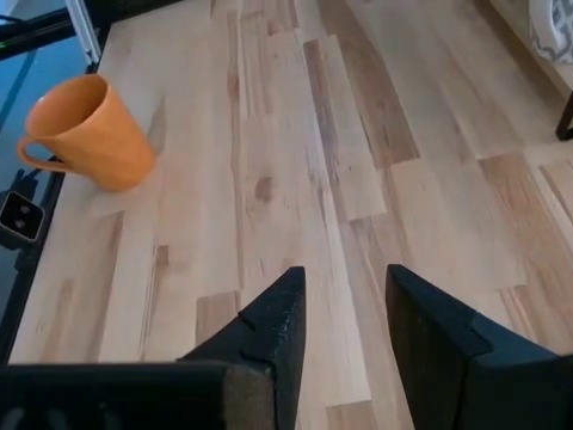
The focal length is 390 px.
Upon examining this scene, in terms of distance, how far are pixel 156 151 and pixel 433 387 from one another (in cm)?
44.3

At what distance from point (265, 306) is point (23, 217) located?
43.1 cm

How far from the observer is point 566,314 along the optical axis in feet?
0.818

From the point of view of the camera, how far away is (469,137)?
348 millimetres

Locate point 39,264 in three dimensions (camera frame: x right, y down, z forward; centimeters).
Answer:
(-25.6, 5.2, 41.7)

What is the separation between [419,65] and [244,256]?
282mm

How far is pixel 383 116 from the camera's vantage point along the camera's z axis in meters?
0.392

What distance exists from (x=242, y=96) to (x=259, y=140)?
8.4cm

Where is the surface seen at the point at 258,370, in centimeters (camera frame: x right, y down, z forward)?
(-0.4, 2.2, 5.4)

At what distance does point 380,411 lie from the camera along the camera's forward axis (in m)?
0.253

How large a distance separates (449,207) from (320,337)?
0.496ft

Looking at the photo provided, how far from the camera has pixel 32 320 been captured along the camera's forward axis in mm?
379

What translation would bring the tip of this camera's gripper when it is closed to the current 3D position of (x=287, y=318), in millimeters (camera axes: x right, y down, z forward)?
(-17, 1, -35)

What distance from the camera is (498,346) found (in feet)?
0.200

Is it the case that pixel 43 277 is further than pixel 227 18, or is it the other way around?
pixel 227 18

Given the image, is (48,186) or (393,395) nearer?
(393,395)

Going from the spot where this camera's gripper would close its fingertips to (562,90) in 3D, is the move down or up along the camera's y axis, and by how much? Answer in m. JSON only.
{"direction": "up", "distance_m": 0.121}

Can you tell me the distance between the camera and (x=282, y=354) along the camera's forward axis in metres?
0.065

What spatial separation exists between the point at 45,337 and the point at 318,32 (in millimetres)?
457

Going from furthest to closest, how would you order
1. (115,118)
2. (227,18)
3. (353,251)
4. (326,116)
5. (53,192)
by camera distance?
(227,18) → (53,192) → (326,116) → (115,118) → (353,251)

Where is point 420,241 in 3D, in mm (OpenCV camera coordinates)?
(109, 22, 308)

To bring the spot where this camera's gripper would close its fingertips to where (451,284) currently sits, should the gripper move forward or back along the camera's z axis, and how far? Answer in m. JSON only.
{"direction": "forward", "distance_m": 0.174}

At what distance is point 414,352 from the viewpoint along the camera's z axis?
0.081 m

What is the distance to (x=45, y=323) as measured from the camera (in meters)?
0.373

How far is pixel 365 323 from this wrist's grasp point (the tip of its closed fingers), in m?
0.194

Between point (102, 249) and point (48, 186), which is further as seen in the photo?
point (48, 186)

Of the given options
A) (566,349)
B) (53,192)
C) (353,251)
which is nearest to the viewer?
(566,349)
